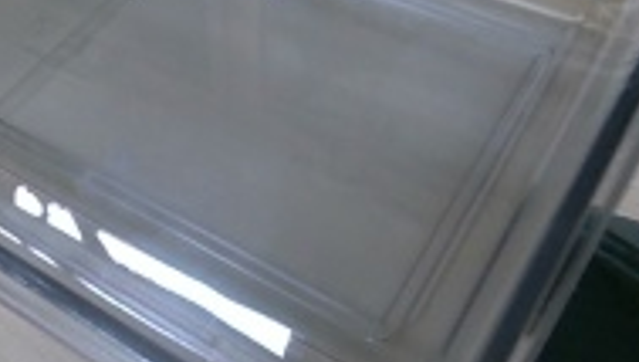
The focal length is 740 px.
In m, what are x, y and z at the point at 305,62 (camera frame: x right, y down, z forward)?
(-0.005, -0.033, 0.213)

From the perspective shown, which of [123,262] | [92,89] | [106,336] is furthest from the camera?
[92,89]

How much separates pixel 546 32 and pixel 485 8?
1.8 cm

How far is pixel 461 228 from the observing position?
0.18 m

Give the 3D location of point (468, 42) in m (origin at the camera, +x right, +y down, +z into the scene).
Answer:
(0.040, -0.039, 0.222)

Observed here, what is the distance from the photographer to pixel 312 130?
19.9cm

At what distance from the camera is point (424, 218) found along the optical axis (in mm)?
185

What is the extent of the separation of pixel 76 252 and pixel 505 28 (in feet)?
0.45

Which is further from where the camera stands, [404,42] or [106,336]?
[404,42]

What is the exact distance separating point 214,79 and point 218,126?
1.7 centimetres

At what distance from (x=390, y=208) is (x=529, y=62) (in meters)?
0.06

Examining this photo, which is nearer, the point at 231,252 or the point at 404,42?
the point at 231,252

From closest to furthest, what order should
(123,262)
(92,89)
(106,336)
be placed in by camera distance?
1. (106,336)
2. (123,262)
3. (92,89)

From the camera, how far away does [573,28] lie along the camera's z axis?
22.9 cm

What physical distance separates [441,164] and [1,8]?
0.464ft

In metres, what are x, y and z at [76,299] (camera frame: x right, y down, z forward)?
(-0.027, 0.013, 0.079)

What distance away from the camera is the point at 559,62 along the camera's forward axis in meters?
0.22

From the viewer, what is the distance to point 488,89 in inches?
8.34

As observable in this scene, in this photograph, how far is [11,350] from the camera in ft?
0.51

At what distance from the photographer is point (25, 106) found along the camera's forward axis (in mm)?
198

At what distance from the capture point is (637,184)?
0.653 ft

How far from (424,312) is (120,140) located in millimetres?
89
